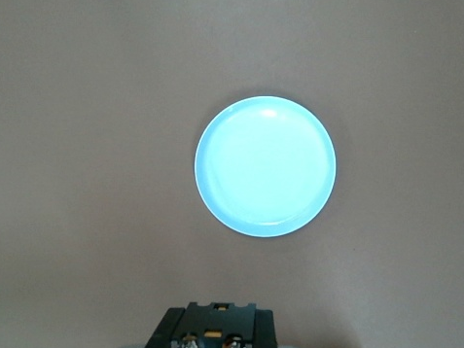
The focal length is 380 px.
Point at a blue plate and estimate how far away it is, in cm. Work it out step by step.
Location: (266, 167)
Edges: (215, 116), (315, 216)
Apparent size = √((315 − 215)² + (216 − 116)²) = 141 px
Physical size ≈ 18.8 cm
Distance from the camera = focal length × physical size ÷ apparent size = 380 × 18.8 ÷ 141 = 50.7 cm
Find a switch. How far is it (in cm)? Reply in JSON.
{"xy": [214, 339], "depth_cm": 13.5}
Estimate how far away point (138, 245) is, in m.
0.544
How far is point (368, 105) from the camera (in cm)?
49.5
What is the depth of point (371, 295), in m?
0.540
